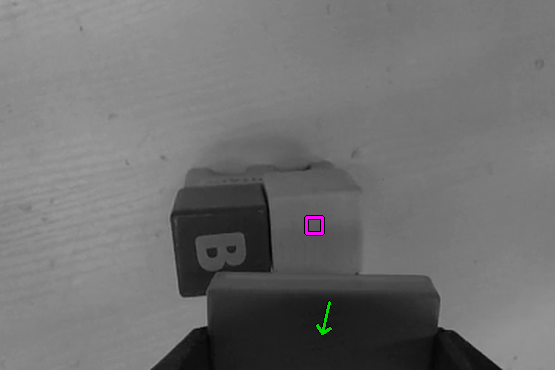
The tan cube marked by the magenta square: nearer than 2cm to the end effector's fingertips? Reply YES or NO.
NO

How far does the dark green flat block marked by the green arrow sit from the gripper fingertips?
1.3cm

